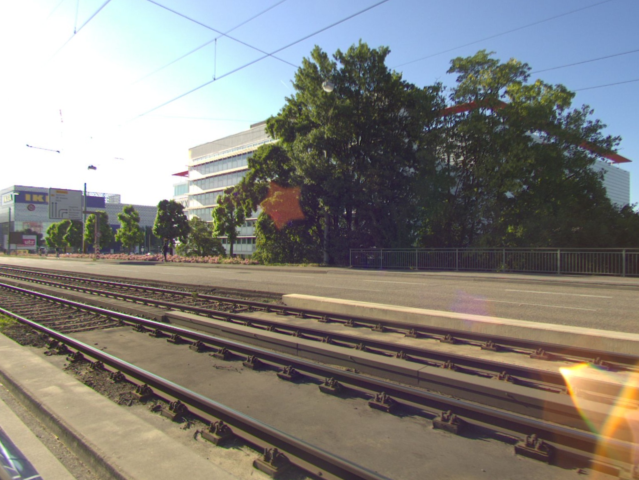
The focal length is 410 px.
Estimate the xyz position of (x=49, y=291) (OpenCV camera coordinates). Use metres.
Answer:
(-9.25, 1.70, 14.14)

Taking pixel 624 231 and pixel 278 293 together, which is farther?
pixel 624 231

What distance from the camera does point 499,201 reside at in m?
24.8

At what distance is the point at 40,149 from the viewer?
17648mm

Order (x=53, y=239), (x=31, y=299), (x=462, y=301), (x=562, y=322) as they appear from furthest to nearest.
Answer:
(x=53, y=239) > (x=31, y=299) > (x=462, y=301) > (x=562, y=322)

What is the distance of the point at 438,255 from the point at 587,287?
12.3m

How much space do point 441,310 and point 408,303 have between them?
4.48ft

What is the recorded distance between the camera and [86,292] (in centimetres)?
1426

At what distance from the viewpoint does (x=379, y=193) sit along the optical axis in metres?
26.2

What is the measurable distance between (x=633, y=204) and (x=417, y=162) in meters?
13.3

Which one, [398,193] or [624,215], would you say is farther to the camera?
[398,193]

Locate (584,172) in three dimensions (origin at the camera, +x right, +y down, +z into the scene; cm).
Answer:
(1511, -373, 2323)

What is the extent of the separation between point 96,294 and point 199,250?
192 ft

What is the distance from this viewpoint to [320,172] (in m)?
26.8

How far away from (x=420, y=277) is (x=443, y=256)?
840 centimetres

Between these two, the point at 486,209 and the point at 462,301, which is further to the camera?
the point at 486,209

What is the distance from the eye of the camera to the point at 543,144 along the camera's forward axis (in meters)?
24.6

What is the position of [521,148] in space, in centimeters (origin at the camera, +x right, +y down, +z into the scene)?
(1152, -503, 2322)

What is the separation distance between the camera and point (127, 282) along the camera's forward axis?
57.8 ft

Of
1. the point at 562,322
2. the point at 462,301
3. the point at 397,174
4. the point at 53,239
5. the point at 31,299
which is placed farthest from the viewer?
the point at 53,239

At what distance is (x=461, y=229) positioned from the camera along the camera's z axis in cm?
2774

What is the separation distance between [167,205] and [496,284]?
122 ft

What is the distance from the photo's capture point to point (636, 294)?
13366mm
